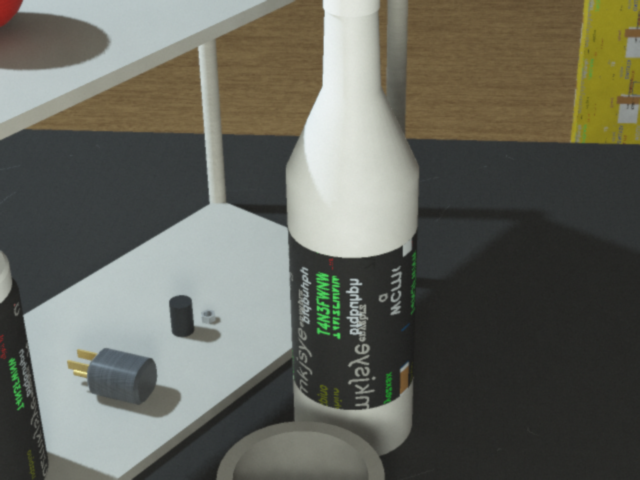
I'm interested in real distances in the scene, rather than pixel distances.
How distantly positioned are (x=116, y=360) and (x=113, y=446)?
5.9 cm

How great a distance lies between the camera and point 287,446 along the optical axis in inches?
29.46

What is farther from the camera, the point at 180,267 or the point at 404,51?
the point at 180,267

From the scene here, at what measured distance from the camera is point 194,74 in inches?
125.15

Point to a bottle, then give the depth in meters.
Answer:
(353,243), 0.708 meters

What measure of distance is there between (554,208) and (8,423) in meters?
0.51

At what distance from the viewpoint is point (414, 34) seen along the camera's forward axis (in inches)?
132.65

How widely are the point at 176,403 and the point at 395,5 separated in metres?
0.30

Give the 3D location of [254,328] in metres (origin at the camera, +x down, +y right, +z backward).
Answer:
(0.062, -0.046, -0.898)

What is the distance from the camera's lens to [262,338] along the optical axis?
888 mm

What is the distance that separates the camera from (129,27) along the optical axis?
704 mm

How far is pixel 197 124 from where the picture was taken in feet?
9.66

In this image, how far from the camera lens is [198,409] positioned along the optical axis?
0.82 metres

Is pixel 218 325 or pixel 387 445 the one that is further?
pixel 218 325

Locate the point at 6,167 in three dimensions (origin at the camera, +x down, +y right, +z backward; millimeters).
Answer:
(-64, -277, -1123)

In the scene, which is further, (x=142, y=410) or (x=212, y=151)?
(x=212, y=151)

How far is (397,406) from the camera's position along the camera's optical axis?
78.4cm

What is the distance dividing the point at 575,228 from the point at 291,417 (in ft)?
1.05
